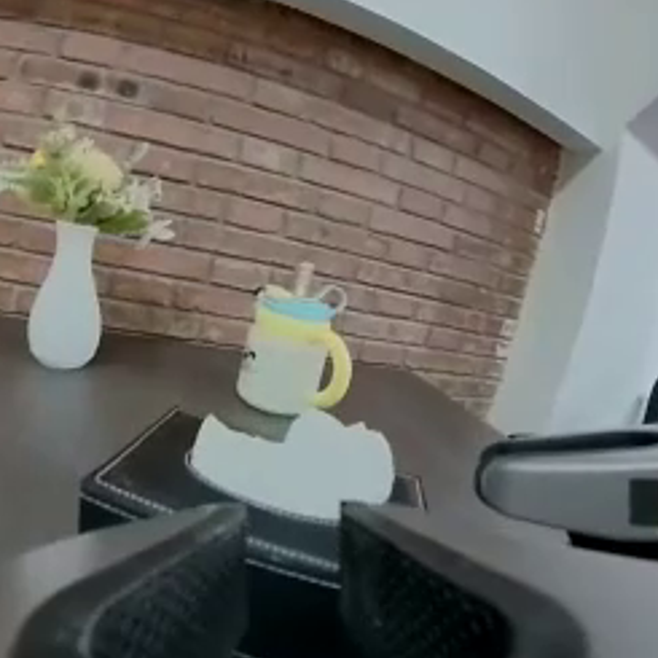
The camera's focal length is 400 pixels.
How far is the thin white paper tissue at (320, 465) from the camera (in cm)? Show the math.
True size ~ 12.7 cm
Edges: (195, 445), (391, 477)
Size in pixels = sqrt((391 - 195)**2 + (477 - 445)**2) = 199 px
Distance = focal length * true size / size in pixels = 400 * 12.7 / 199 = 25.5 cm
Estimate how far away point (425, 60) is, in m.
0.740
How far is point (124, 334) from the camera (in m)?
0.734
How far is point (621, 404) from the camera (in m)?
1.022
